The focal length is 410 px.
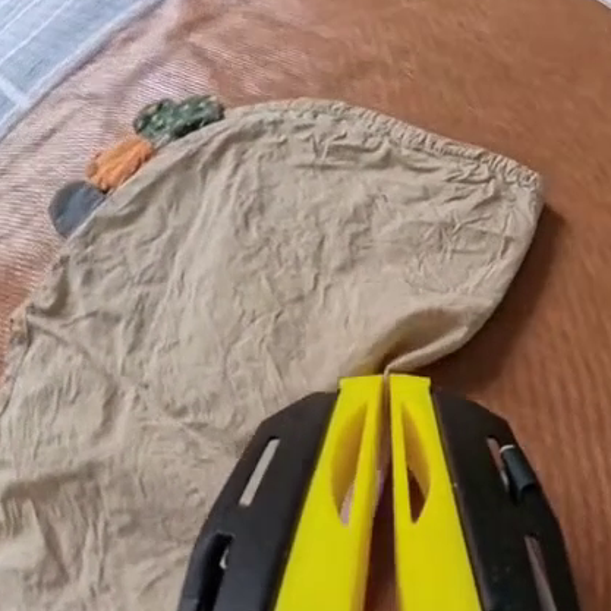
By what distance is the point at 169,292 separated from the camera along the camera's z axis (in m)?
0.251

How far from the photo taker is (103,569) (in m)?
0.196

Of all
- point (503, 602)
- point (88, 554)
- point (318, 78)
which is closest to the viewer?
point (503, 602)

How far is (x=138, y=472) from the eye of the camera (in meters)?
0.210

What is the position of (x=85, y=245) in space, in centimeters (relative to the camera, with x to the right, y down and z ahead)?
(-15.4, -4.6, 27.7)

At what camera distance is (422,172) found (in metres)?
0.245

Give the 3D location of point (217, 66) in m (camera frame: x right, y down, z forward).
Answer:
(-0.084, -0.209, 0.339)

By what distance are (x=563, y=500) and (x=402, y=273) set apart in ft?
0.494

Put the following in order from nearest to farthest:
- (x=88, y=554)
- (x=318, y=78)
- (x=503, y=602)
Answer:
(x=503, y=602) → (x=88, y=554) → (x=318, y=78)

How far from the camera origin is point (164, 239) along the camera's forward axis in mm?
268

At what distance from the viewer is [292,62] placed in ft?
1.059

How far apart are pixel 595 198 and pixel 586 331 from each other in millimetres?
99

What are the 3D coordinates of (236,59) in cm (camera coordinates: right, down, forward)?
(-6.8, -21.5, 33.9)

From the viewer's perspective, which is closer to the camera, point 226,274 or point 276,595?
point 276,595

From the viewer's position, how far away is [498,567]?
0.055 meters

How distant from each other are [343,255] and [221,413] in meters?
0.109

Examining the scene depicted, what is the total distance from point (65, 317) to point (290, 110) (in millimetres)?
203

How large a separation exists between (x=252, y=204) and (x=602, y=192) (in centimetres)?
22.9

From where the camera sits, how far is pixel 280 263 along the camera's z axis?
0.240 meters

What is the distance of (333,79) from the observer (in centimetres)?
30.5

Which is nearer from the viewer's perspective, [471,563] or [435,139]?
[471,563]
